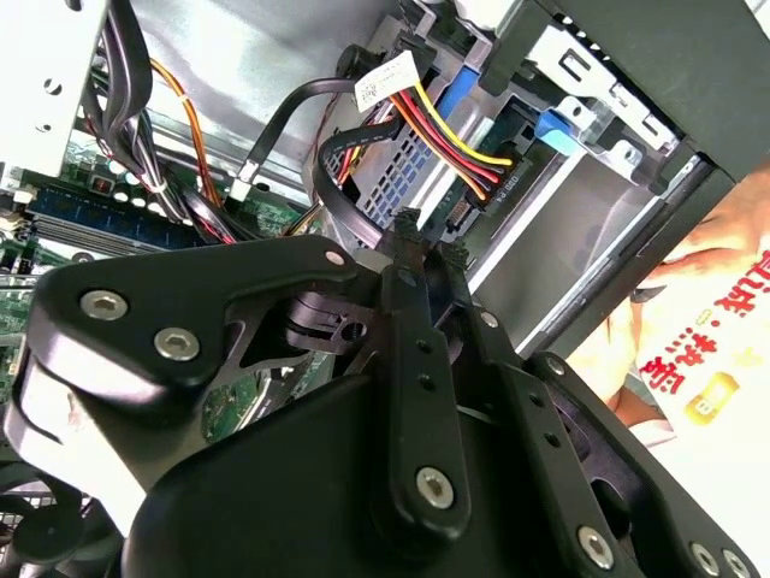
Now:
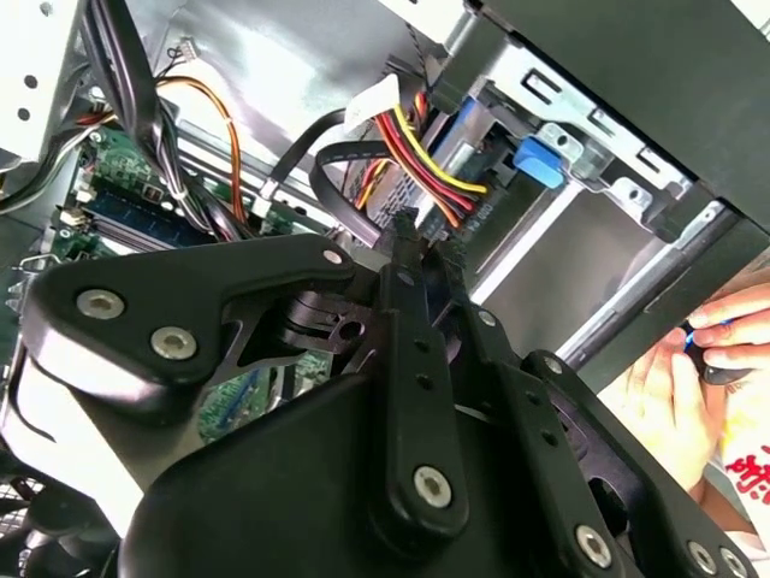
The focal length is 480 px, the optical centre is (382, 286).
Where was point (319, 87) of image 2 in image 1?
[272, 54]
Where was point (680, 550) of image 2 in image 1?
on the gripper
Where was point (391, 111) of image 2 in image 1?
[411, 89]
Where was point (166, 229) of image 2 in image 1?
[123, 222]
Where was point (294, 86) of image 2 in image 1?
[247, 54]
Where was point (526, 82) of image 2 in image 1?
[562, 62]
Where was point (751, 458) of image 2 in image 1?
[658, 359]
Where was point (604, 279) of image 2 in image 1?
[585, 229]
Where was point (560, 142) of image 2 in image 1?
[575, 113]
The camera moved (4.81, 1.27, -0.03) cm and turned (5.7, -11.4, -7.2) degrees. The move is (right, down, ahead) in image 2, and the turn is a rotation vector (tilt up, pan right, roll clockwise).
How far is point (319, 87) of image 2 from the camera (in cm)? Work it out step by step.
Same point in image 1: (272, 54)
Lens distortion: small
Without the rotation = (272, 54) rotated by (-5.7, 11.4, 7.2) degrees = (397, 109)
Shift in x = 397 - 319 = 78 px
Pixels from centre = 397 - 382 = 15 px
Depth = (focal length × move right - pixels from centre × move ahead) / shift = (480 × 4.81 - 15 × (-0.03)) / 78 = (2308.8 - (-0.45)) / 78 = 2309.25 / 78 = 29.6 cm
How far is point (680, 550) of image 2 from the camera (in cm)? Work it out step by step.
Same point in image 1: it moves with the camera, so can't triangulate
Estimated depth ≈ 7.6 cm
